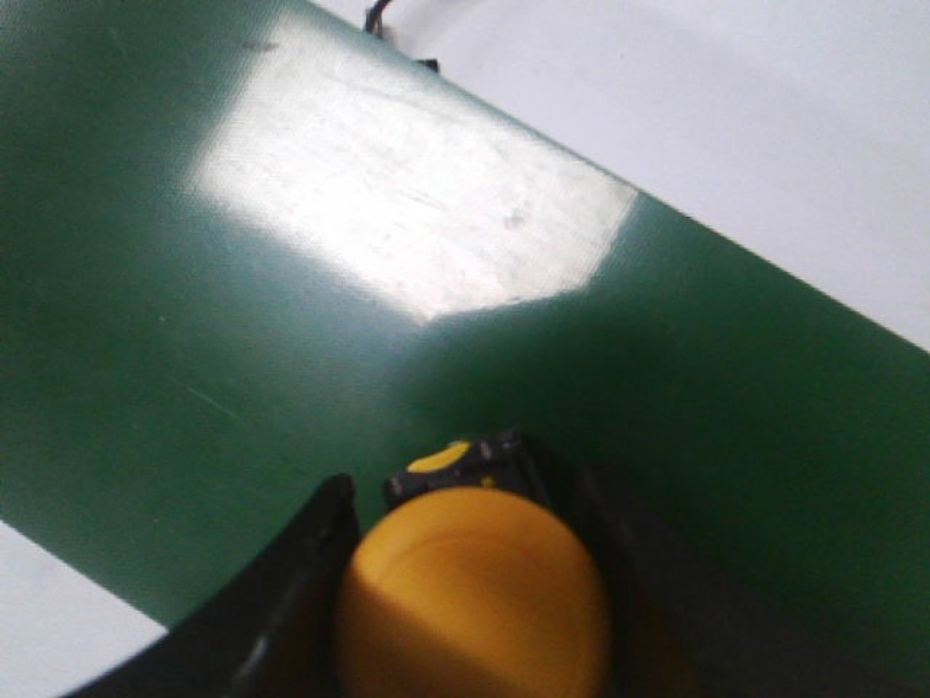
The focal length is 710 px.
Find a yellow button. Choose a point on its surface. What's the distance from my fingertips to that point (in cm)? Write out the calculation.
Where the fingertips would meet: pixel (474, 527), depth: about 11.7 cm
Yellow button: pixel (472, 596), depth: about 9.1 cm
Ahead = object depth - fingertip depth = 9.1 - 11.7 = -2.6 cm
Right of the fingertips: about 0.0 cm
Down from the fingertips: about 0.2 cm
Distance = sqrt(ahead^2 + right^2 + down^2) = sqrt((-2.6)^2 + 0.0^2 + 0.2^2) = 2.6 cm
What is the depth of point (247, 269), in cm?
17.0
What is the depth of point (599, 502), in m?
0.105
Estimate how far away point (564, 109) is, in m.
0.236
